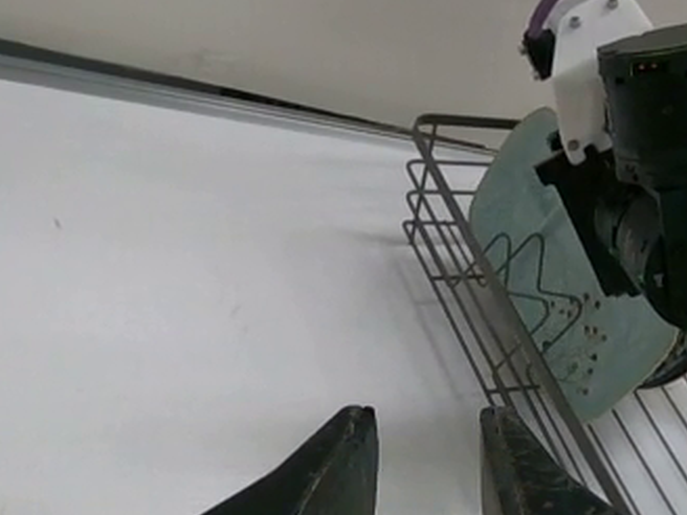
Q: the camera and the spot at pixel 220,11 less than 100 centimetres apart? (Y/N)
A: Y
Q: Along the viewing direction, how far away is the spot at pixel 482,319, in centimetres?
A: Close to 64.9 centimetres.
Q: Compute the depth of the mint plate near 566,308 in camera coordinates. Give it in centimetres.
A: About 55.6 centimetres from the camera.
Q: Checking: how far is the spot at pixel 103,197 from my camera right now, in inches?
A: Roughly 24.6 inches.
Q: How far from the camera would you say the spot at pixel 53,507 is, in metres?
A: 0.448 metres, roughly.
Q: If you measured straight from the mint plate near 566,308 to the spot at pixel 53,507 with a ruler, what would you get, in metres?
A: About 0.341 metres.
